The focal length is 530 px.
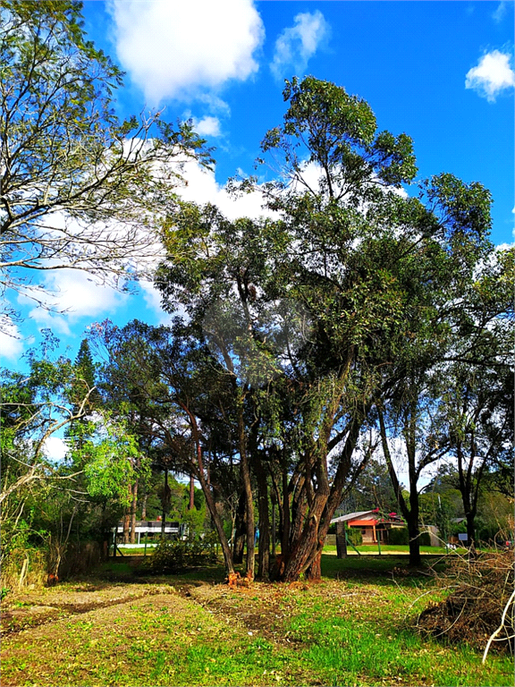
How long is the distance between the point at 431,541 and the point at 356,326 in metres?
26.8

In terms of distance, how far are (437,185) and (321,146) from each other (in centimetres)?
245

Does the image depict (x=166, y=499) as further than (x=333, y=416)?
Yes

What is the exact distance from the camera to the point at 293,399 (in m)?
10.6

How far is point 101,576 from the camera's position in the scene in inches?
524

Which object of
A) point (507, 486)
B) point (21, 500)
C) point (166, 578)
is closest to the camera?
point (21, 500)

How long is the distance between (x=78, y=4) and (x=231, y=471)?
38.4 feet

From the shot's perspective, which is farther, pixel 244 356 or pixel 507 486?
pixel 507 486

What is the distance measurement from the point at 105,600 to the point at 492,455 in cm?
1139

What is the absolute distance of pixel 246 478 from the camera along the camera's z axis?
37.4ft

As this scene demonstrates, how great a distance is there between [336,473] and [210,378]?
353cm

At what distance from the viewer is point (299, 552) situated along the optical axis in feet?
35.9

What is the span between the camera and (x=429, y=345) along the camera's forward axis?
10.5m

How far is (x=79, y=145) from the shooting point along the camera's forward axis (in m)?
6.30

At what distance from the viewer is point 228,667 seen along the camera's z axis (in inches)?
199

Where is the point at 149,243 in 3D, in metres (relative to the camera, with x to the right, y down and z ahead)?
(-1.46, -1.35, 7.12)

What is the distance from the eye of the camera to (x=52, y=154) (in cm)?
631

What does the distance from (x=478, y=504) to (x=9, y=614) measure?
912 inches

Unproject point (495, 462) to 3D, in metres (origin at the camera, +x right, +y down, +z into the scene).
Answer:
(7.01, 3.51, 15.45)

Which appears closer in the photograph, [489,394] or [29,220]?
[29,220]

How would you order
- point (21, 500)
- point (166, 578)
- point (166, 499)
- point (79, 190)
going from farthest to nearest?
point (166, 499) → point (166, 578) → point (21, 500) → point (79, 190)

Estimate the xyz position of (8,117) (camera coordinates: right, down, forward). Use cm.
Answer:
(-282, -255, 595)

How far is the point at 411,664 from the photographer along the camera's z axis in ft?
16.2
